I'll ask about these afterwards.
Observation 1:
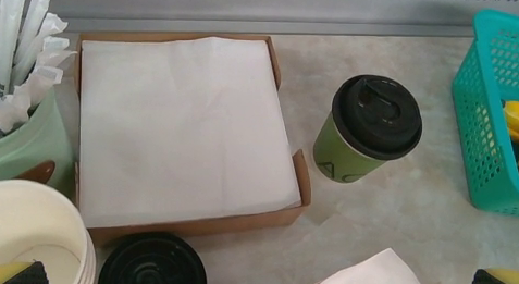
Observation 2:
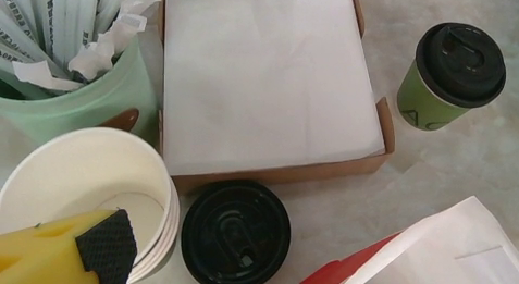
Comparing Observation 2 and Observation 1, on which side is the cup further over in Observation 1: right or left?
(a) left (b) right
a
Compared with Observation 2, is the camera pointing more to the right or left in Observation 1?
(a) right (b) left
a
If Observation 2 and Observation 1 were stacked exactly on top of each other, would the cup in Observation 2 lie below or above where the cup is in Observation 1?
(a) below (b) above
b
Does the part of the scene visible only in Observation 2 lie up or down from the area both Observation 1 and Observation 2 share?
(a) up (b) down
b
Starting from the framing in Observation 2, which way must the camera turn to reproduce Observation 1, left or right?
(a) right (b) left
a
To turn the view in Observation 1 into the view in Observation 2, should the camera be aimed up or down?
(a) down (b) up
a
